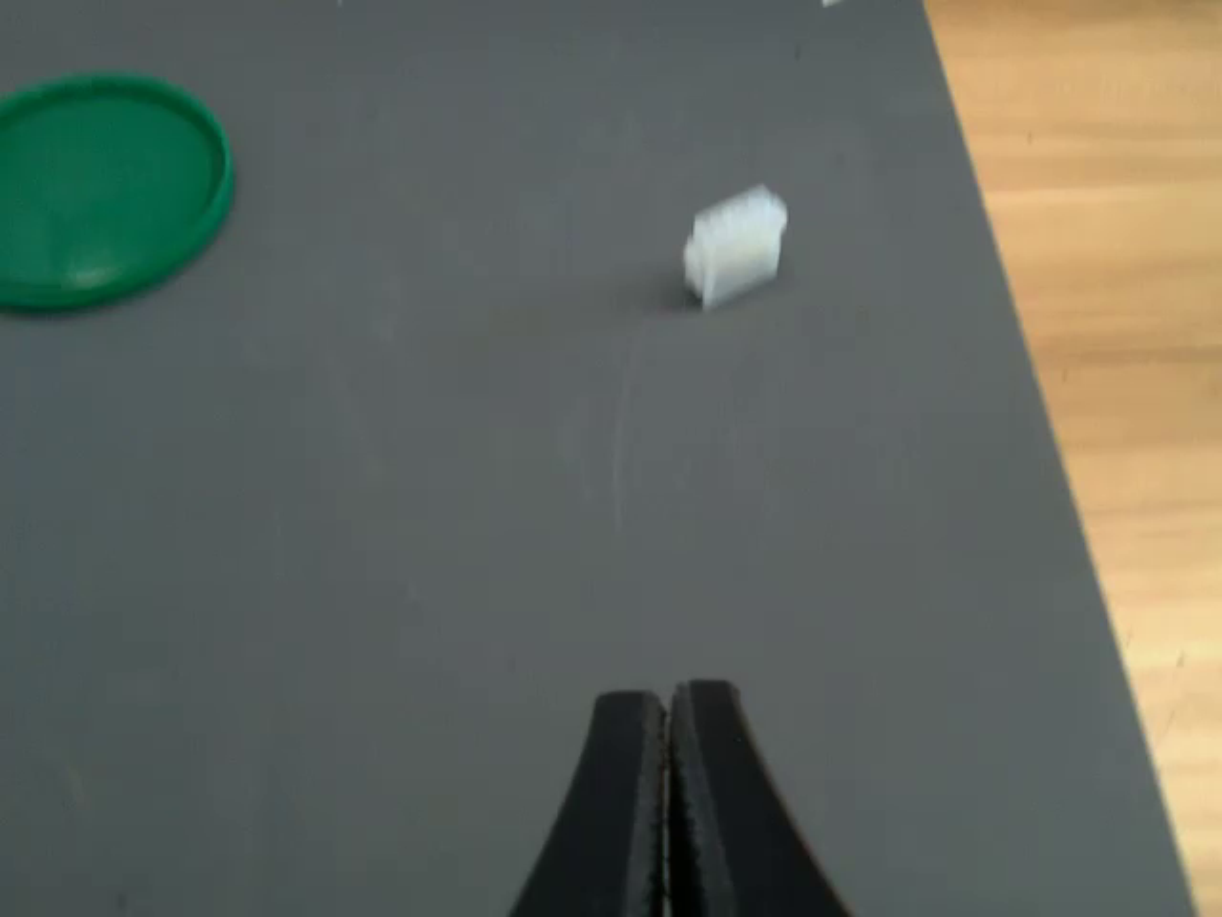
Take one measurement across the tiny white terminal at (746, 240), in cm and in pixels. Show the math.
True size ≈ 3.1 cm
Edge pixels: (684, 270), (787, 221)
Size in the image = √((787 − 684)² + (270 − 221)²) = 114 px
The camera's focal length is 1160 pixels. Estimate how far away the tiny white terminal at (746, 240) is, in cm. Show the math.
Distance = focal length × true size / size in the image = 1160 × 3.1 / 114 = 31.5 cm
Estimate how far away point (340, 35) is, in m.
0.379
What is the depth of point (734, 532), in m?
0.291
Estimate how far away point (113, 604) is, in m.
0.281
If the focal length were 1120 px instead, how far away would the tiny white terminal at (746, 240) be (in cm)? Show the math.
Distance = focal length × true size / size in the image = 1120 × 3.1 / 114 = 30.5 cm
